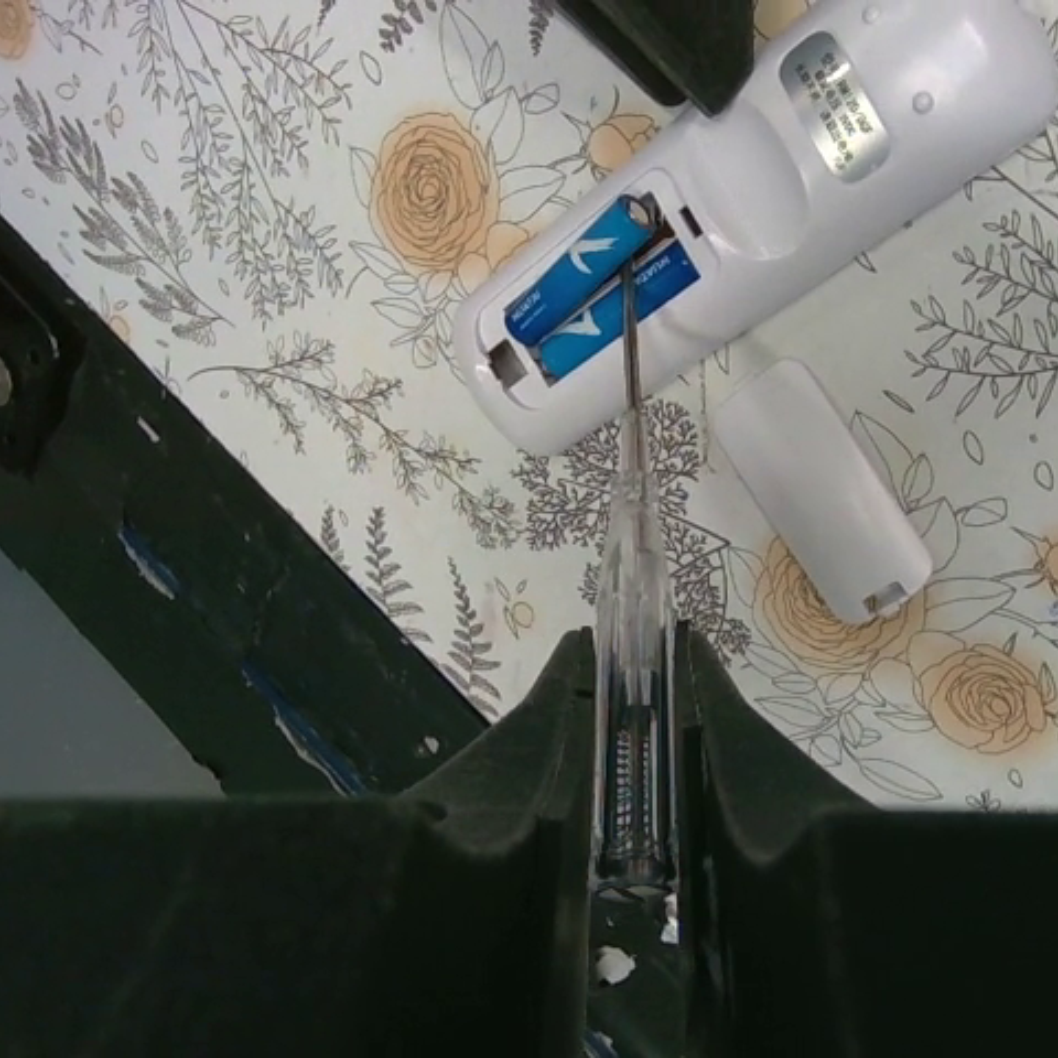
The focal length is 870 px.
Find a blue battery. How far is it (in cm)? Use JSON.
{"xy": [627, 225], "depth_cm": 18.1}
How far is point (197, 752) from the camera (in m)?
0.332
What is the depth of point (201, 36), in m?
0.244
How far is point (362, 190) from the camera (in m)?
0.235
